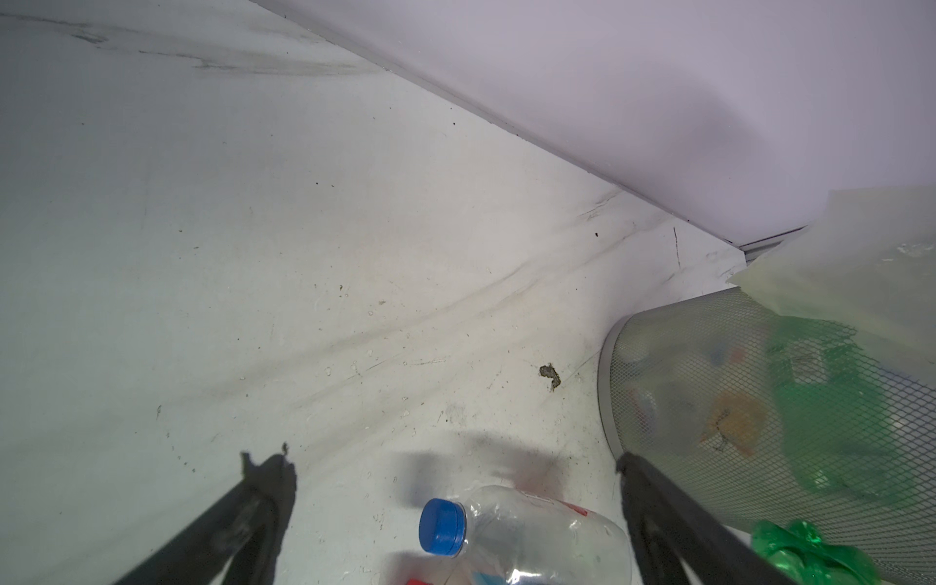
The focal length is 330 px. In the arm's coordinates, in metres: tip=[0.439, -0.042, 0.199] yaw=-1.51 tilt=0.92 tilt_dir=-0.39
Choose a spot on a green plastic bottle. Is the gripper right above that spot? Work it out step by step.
Green plastic bottle: pixel (814, 563)
Where the gripper would land: (342, 434)
Gap right in the image ≈ 0.271 m
Gap up in the image ≈ -0.074 m
Image right, in the arm's axes = (cos(yaw), sin(yaw)) = (cos(-1.51), sin(-1.51)) = (0.061, -0.998)
Image up, in the arm's axes = (-sin(yaw), cos(yaw)) = (0.998, 0.061)
Move = gap right × image right + gap up × image up = 0.271 × (0.061, -0.998) + (-0.074) × (0.998, 0.061) = (-0.057, -0.275) m
New position = tip + move = (0.439, -0.042) + (-0.057, -0.275) = (0.382, -0.317) m
Distance to move = √((-0.057)² + (-0.275)²) = 0.281 m
Lined up (within 0.02 m)? 0.281 ≥ 0.02, so no
